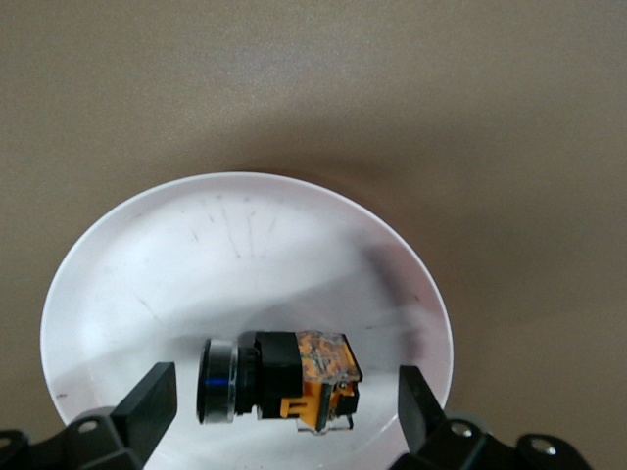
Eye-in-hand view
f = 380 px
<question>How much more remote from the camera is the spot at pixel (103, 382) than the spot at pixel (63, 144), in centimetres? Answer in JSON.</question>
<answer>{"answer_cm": 2.9}</answer>
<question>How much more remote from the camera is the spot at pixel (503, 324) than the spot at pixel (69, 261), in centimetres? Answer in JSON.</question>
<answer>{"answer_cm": 3.1}</answer>
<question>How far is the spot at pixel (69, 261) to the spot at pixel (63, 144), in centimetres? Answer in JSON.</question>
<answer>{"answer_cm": 5.0}</answer>
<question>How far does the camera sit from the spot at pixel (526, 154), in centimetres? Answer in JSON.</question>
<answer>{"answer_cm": 16.1}</answer>
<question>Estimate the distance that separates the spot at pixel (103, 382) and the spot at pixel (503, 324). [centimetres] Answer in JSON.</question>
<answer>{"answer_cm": 20.0}</answer>
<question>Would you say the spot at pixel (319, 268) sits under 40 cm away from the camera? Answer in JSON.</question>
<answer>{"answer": true}</answer>
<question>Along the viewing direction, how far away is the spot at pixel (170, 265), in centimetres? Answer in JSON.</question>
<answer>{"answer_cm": 17.3}</answer>
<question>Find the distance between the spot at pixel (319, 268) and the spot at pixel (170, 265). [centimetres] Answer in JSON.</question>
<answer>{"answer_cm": 6.8}</answer>
